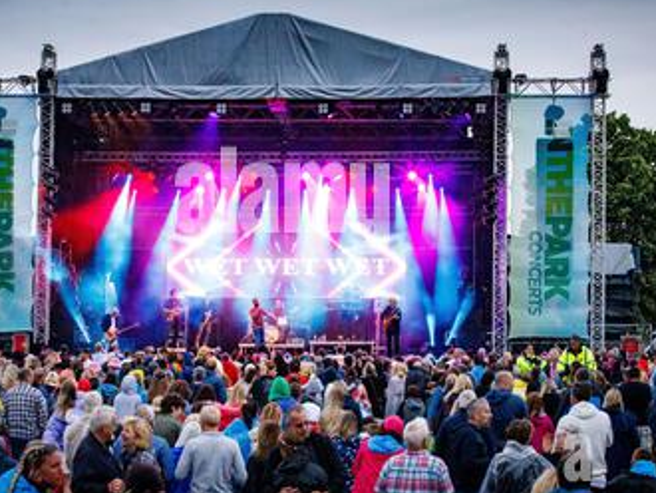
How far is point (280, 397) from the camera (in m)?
11.406
